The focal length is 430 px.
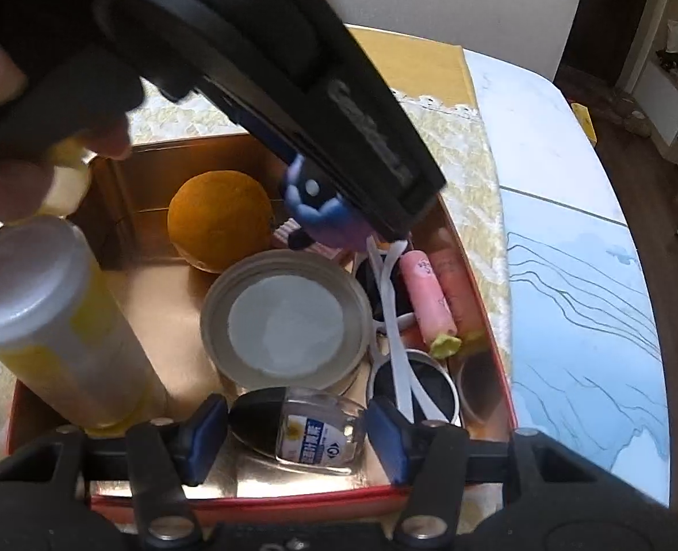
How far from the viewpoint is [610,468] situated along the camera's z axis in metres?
0.19

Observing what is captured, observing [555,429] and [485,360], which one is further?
[555,429]

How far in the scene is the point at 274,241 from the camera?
21.4 cm

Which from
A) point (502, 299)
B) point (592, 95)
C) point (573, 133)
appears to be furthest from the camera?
point (592, 95)

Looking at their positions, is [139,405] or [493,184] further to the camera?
[493,184]

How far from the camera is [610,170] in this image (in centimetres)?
169.4

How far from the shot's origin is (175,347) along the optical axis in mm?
202

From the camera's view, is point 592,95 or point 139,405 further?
point 592,95

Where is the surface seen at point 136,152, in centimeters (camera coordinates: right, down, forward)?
(-10.9, -6.9, 20.9)

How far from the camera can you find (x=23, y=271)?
0.09 m

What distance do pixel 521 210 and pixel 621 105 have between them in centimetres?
261.1

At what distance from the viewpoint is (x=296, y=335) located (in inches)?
7.23

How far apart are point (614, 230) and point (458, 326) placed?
0.22 m

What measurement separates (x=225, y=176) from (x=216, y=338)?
79 mm

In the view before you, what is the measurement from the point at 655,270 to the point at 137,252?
1755mm

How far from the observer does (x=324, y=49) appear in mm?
69

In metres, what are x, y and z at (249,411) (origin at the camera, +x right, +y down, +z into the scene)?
(-0.029, 0.044, 0.132)

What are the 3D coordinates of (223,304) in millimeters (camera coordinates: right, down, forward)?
(-52, 13, 187)

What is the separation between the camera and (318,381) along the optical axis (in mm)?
170

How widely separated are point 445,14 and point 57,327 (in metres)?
1.24

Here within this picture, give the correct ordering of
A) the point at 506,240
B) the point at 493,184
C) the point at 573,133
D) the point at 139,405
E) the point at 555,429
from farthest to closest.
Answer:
the point at 573,133
the point at 493,184
the point at 506,240
the point at 555,429
the point at 139,405

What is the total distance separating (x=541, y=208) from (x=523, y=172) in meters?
0.04

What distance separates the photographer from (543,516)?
5.4 cm
